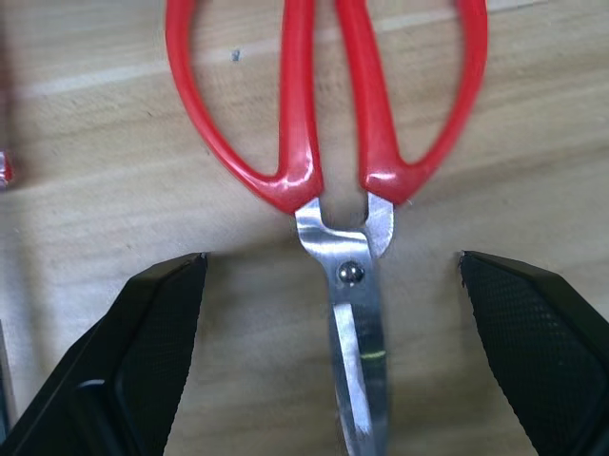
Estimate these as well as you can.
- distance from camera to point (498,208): 106 millimeters
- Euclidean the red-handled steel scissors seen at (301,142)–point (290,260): 32 millimeters
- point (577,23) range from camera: 110 millimeters
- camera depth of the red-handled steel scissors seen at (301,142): 99 millimeters
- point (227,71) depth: 105 millimeters
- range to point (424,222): 105 millimeters
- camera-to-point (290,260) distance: 104 millimeters
